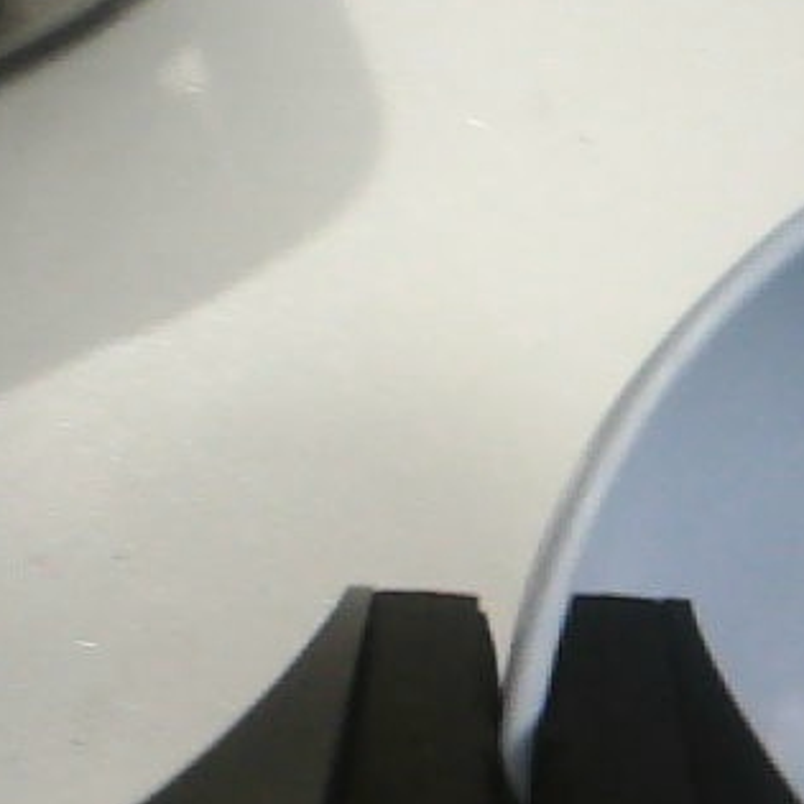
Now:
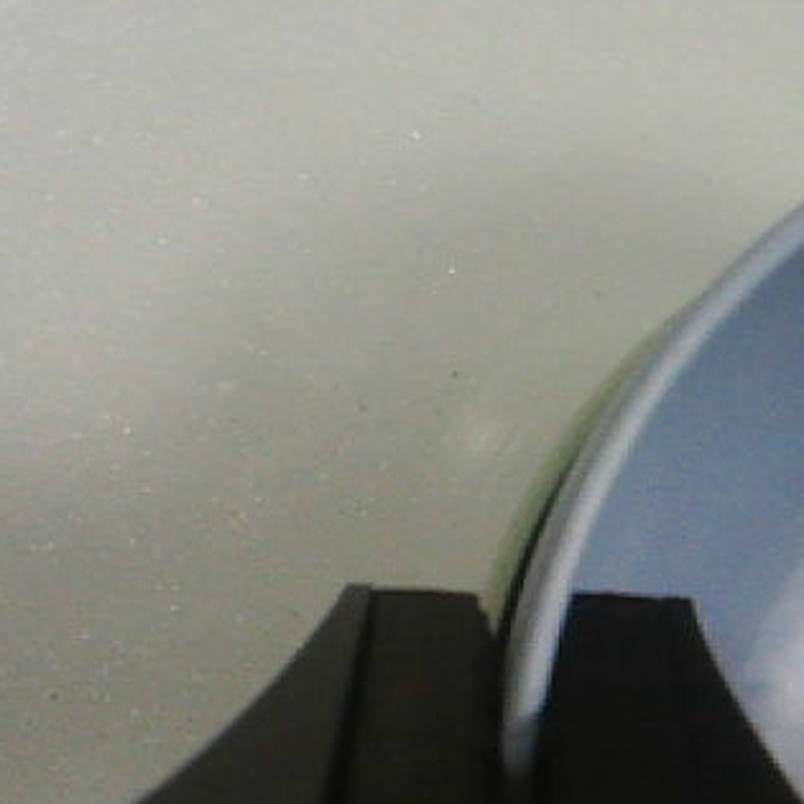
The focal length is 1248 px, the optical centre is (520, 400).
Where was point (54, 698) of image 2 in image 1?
hidden
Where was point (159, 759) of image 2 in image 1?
out of view
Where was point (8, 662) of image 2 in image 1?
hidden
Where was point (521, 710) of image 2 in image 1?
moved
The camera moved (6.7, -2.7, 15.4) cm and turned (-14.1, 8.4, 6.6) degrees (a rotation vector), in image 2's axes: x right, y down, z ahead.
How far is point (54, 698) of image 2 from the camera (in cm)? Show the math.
In image 1: hidden, so can't triangulate
Depth by eye ≈ 19.3 cm
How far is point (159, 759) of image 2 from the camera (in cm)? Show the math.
In image 1: out of view, so can't triangulate
Depth by eye ≈ 19.4 cm
